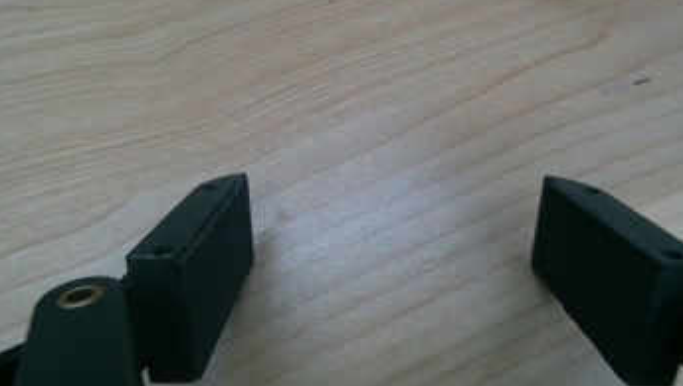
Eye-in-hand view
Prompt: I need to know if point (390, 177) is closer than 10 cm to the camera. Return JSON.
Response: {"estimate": false}

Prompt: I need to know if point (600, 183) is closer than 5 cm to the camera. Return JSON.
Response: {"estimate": false}

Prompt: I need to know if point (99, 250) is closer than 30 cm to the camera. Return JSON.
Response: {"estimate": true}

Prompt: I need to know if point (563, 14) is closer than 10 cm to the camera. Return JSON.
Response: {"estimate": false}

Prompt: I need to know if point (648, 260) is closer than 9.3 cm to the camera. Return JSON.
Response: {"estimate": true}

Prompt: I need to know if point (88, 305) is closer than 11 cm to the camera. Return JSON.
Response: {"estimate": true}

